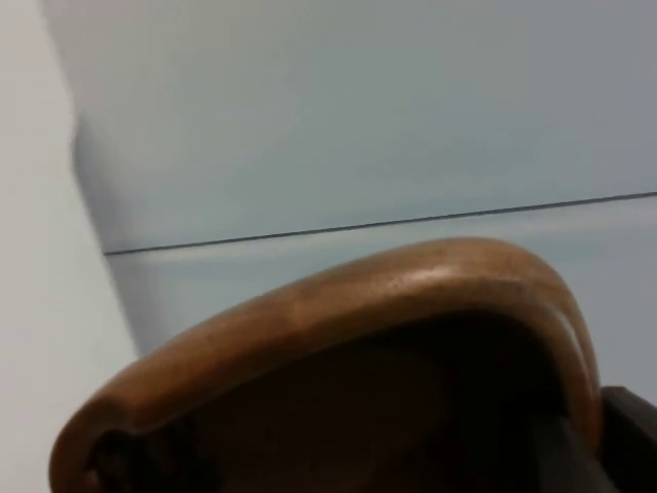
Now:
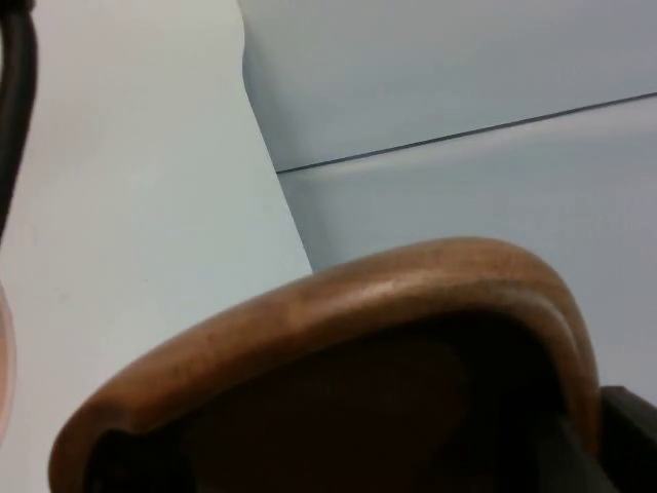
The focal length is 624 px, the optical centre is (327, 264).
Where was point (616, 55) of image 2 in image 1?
[416, 181]
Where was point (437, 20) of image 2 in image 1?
[271, 133]
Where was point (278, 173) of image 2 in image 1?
[106, 254]
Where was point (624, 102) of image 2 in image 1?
[422, 218]
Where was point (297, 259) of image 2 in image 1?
[121, 342]
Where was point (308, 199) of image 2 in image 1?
[136, 282]
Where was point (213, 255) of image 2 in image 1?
[33, 341]
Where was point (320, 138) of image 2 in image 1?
[153, 224]
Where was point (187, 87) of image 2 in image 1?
[17, 169]
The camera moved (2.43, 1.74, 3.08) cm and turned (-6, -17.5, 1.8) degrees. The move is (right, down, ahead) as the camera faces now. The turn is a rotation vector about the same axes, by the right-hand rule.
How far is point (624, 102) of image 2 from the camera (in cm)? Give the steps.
In image 1: (422, 218)
Lens distortion: small
With the camera's turn undone = (422, 218) rotated by (6, 17.5, -1.8) degrees = (634, 136)
Parallax in y = 136 - 102 = 34 px
Pixels from centre = 136 - 264 = -128 px
Depth = (focal length * move down - pixels from centre * move ahead) / parallax = (624 * 1.74 - (-128) * 3.08) / 34 = (1085.76 - (-394.24)) / 34 = 1480 / 34 = 43.5 cm
